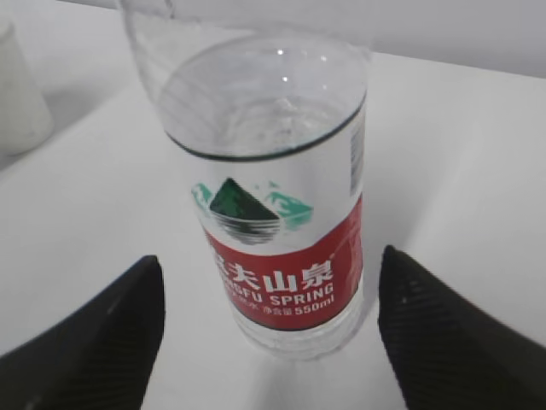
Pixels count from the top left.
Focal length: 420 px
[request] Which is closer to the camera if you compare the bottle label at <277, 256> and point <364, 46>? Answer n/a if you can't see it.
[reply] bottle label at <277, 256>
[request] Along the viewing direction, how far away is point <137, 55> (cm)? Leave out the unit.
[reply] 43.4
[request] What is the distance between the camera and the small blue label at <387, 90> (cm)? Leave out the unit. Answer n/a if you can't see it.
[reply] n/a
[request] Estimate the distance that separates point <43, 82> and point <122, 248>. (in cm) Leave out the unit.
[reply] 26.5
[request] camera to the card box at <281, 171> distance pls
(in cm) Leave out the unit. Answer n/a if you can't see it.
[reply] n/a
